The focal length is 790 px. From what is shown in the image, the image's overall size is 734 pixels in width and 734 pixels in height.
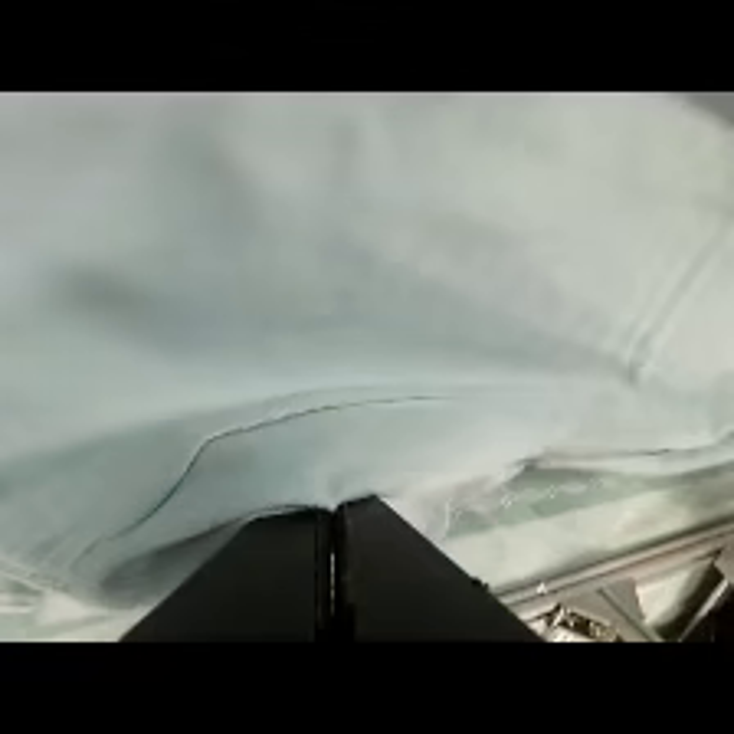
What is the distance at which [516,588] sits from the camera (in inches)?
17.27

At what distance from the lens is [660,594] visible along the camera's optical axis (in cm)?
57.5

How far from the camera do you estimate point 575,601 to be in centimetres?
46.5

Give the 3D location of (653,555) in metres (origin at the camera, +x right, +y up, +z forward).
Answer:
(0.206, -0.116, 0.521)

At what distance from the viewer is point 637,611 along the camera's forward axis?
1.586 feet

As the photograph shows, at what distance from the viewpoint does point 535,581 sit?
1.468 ft

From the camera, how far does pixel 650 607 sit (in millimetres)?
578

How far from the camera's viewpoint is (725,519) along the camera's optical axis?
562 millimetres

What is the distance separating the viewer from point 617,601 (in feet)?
1.571

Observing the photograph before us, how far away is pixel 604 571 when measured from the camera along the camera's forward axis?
0.485 meters
